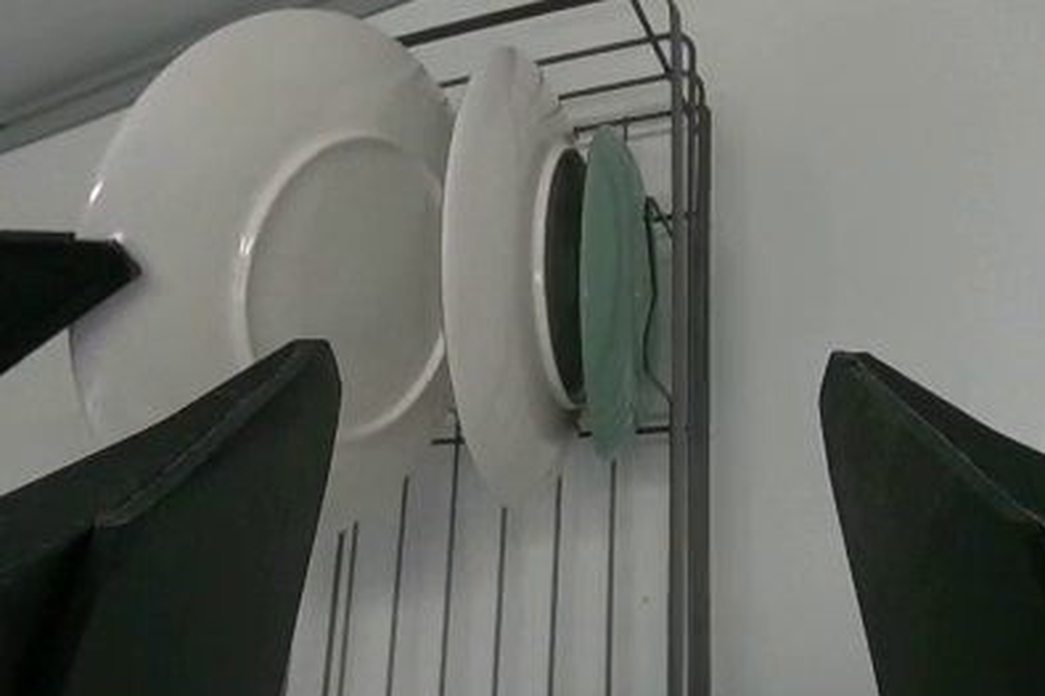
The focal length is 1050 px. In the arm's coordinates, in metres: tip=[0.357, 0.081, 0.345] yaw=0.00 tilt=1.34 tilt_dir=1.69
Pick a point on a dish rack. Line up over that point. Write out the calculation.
Dish rack: pixel (503, 681)
Where the gripper would land: (975, 601)
Error right in the image ≈ -0.225 m
Error up in the image ≈ -0.024 m
Image right, in the arm's axes = (cos(yaw), sin(yaw)) = (cos(0.00), sin(0.00)) = (1.000, 0.000)
Image up, in the arm's axes = (-sin(yaw), cos(yaw)) = (0.000, 1.000)
Move = error right × image right + error up × image up = -0.225 × (1.000, 0.000) + (-0.024) × (0.000, 1.000) = (-0.225, -0.024) m
Goal = tip + move = (0.357, 0.081) + (-0.225, -0.024) = (0.132, 0.057) m
Distance to move = √((-0.225)² + (-0.024)²) = 0.226 m
Already lined up (within 0.02 m)? 0.226 ≥ 0.02, so no
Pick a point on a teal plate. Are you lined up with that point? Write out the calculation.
Teal plate: pixel (615, 271)
Where the gripper would land: (975, 601)
Error right in the image ≈ -0.100 m
Error up in the image ≈ 0.121 m
Image right, in the arm's axes = (cos(yaw), sin(yaw)) = (cos(0.00), sin(0.00)) = (1.000, 0.000)
Image up, in the arm's axes = (-sin(yaw), cos(yaw)) = (0.000, 1.000)
Move = error right × image right + error up × image up = -0.100 × (1.000, 0.000) + 0.121 × (0.000, 1.000) = (-0.100, 0.121) m
Goal = tip + move = (0.357, 0.081) + (-0.100, 0.121) = (0.257, 0.202) m
Distance to move = √((-0.100)² + 0.121²) = 0.157 m
Lined up (within 0.02 m)? 0.157 ≥ 0.02, so no
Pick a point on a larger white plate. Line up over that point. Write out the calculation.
Larger white plate: pixel (509, 130)
Where the gripper would land: (975, 601)
Error right in the image ≈ -0.123 m
Error up in the image ≈ 0.169 m
Image right, in the arm's axes = (cos(yaw), sin(yaw)) = (cos(0.00), sin(0.00)) = (1.000, 0.000)
Image up, in the arm's axes = (-sin(yaw), cos(yaw)) = (0.000, 1.000)
Move = error right × image right + error up × image up = -0.123 × (1.000, 0.000) + 0.169 × (0.000, 1.000) = (-0.123, 0.169) m
Goal = tip + move = (0.357, 0.081) + (-0.123, 0.169) = (0.234, 0.250) m
Distance to move = √((-0.123)² + 0.169²) = 0.209 m
Already lined up (within 0.02 m)? 0.209 ≥ 0.02, so no
